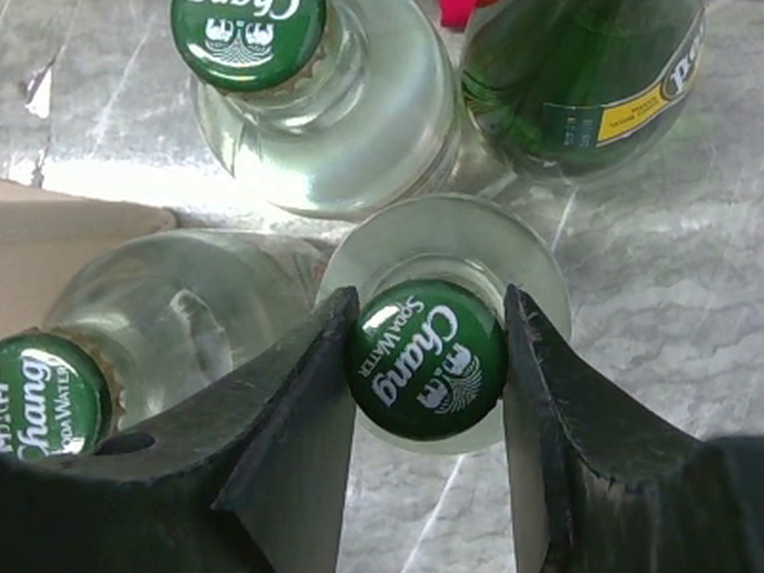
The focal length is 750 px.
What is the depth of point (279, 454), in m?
0.079
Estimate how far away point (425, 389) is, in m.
0.122
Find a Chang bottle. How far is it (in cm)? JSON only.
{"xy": [330, 107], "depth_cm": 14.8}
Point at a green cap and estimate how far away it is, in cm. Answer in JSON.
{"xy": [248, 6], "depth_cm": 12.4}
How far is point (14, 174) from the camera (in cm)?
29.9
